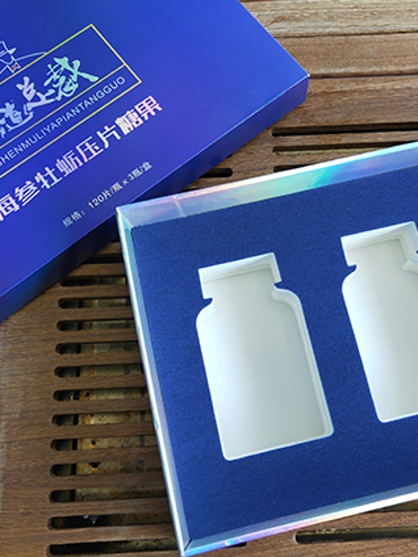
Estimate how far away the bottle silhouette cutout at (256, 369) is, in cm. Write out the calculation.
Endpoints: (232, 261), (279, 447)
True size ≈ 11.1 cm
Size in pixels = √((279 − 232)² + (447 − 261)²) = 192 px
Focal length ≈ 520 px
Distance = focal length × true size ÷ size in pixels = 520 × 11.1 ÷ 192 = 30.1 cm
